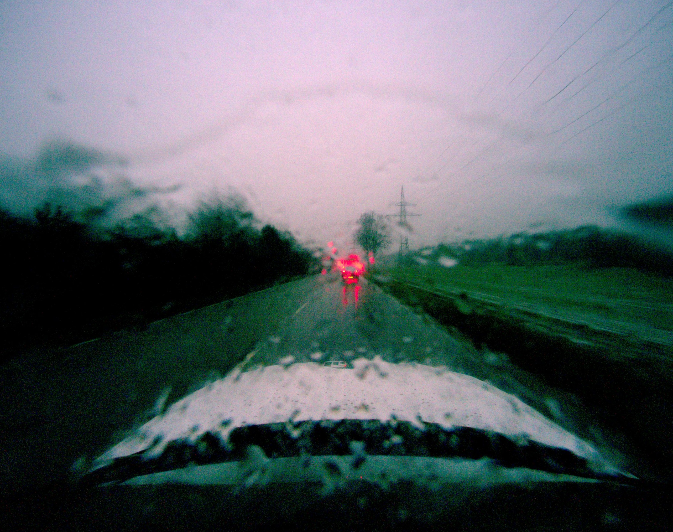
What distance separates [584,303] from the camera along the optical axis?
18.3 metres

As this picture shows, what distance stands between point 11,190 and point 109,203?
2.77m

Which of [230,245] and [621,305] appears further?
[230,245]

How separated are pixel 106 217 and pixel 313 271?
4024 centimetres

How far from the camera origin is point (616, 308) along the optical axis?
16.0 m

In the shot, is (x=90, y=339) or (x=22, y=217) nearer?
(x=90, y=339)

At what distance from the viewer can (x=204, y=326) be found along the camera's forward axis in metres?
6.75

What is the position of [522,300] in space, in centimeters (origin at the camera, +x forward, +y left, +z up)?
(2035, -1506, -274)

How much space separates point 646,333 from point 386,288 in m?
11.8

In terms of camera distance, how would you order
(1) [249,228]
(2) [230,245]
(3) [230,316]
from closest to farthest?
(3) [230,316], (2) [230,245], (1) [249,228]

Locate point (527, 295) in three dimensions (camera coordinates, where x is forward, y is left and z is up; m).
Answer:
(23.10, -17.53, -2.68)

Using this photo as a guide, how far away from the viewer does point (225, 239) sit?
2268 centimetres

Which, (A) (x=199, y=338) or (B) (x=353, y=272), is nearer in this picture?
(A) (x=199, y=338)

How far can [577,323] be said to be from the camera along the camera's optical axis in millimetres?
11457

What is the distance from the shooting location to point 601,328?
10.4 m

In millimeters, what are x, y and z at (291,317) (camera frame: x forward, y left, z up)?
(7607, 1336, -1513)

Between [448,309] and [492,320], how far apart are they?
88.2 inches

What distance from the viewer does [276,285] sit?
20395 millimetres

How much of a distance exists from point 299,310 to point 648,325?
659 inches

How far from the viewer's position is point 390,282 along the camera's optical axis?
2029cm

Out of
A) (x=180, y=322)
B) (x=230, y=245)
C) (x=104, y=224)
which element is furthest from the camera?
(x=230, y=245)

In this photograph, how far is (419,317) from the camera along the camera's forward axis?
754cm

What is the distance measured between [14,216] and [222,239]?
50.8 feet
